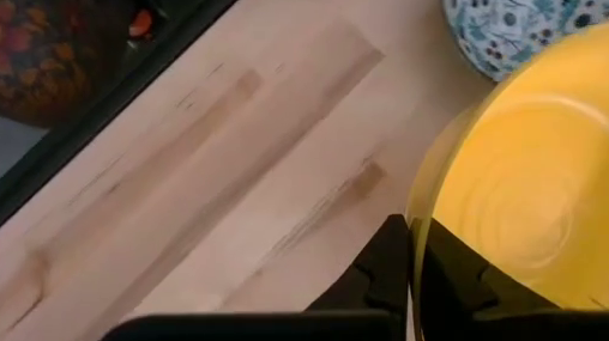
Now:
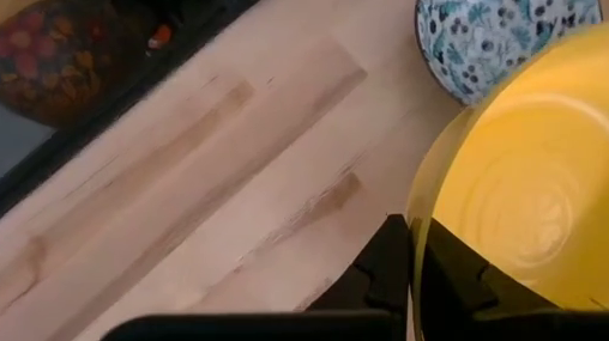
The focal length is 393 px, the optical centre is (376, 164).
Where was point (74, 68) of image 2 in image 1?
[55, 61]
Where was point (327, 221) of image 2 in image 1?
[351, 214]
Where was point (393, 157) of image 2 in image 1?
[416, 142]
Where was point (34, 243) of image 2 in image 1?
[35, 257]
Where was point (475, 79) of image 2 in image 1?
[498, 56]
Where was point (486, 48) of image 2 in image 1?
[508, 22]
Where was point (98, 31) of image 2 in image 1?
[77, 20]
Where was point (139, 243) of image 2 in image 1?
[151, 249]
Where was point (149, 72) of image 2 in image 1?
[146, 63]
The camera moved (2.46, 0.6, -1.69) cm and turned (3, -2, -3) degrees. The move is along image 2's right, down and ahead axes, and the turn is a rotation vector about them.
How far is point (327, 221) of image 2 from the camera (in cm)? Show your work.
Same point in image 1: (351, 214)
Lens distortion: small
Without the rotation = (351, 214) rotated by (-3, 2, 3) degrees = (361, 234)
Disparity in x = 361 - 327 = 34 px
Pixels from centre = 361 - 376 = -15 px
Depth = (focal length * move right - pixels from centre * move ahead) / disparity = (393 * 2.46 - (-15) * (-1.69)) / 34 = (966.78 - 25.35) / 34 = 941.43 / 34 = 27.7 cm
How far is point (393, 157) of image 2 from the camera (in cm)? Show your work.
Same point in image 1: (416, 142)
Lens distortion: small
Without the rotation = (416, 142) rotated by (-3, 2, 3) degrees = (430, 165)
Disparity in x = 430 - 393 = 37 px
Pixels from centre = 430 - 376 = 54 px
Depth = (focal length * move right - pixels from centre * move ahead) / disparity = (393 * 2.46 - 54 * (-1.69)) / 37 = (966.78 - (-91.26)) / 37 = 1058.04 / 37 = 28.6 cm
